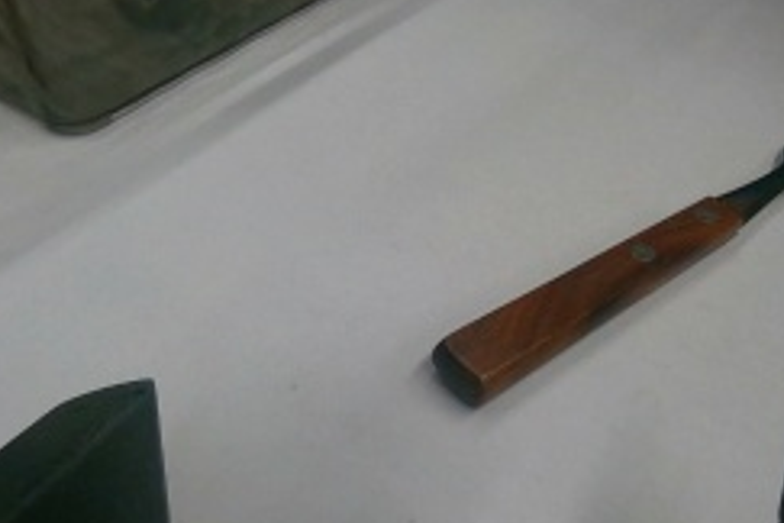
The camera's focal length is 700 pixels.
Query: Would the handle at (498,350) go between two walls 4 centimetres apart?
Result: Yes.
